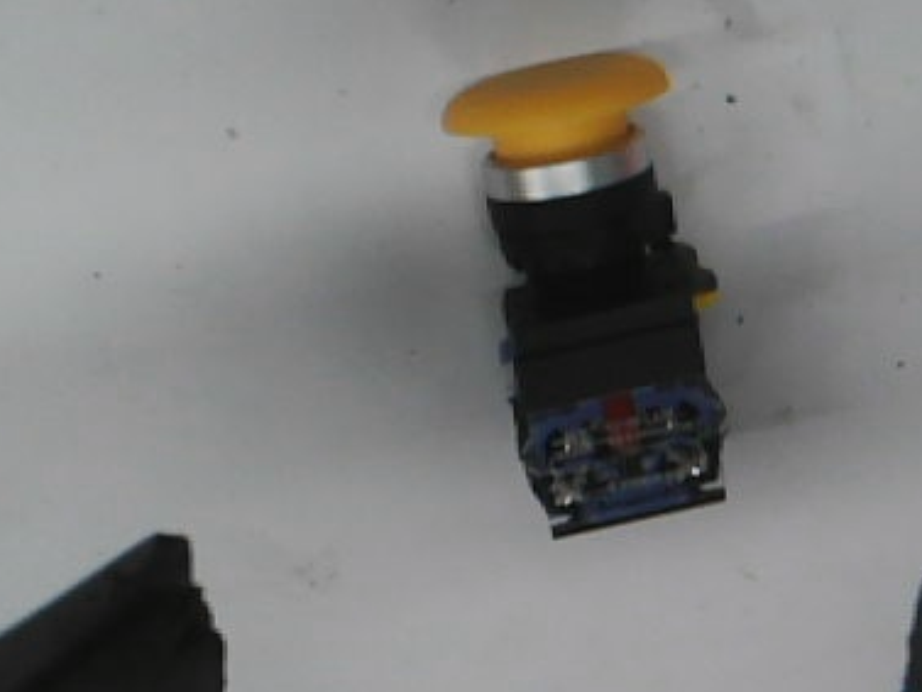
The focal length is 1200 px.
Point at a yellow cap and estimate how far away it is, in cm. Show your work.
Pixel: (563, 108)
Opposite edges: (450, 133), (668, 89)
Apparent span = √((668 - 450)² + (133 - 89)²) = 222 px
Real span ≈ 3.6 cm
Depth = focal length × real span / apparent span = 1200 × 3.6 / 222 = 19.5 cm
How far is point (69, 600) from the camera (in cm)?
9.7
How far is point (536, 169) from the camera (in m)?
0.19
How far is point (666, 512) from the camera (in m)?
0.21
